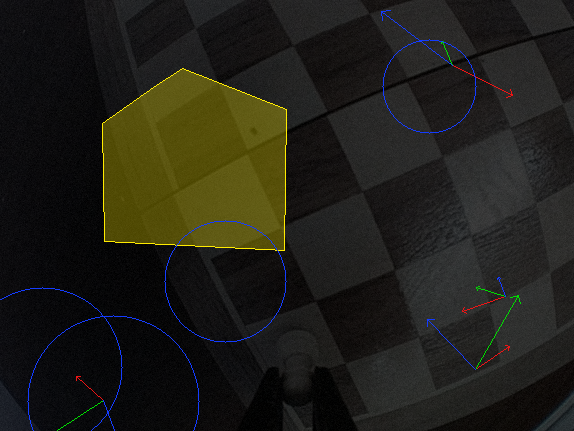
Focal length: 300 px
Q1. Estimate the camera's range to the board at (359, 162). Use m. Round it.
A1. 0.10

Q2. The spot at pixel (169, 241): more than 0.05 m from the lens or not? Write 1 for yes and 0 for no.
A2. 1

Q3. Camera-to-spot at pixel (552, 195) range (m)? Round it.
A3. 0.09

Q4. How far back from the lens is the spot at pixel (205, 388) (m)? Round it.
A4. 0.15

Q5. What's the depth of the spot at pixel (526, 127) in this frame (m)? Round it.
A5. 0.08

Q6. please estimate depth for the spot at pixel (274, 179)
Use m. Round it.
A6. 0.10

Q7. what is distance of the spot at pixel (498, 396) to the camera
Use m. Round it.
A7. 0.10

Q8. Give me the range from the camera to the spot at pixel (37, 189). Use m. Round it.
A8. 0.16

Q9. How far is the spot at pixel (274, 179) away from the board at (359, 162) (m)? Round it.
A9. 0.03

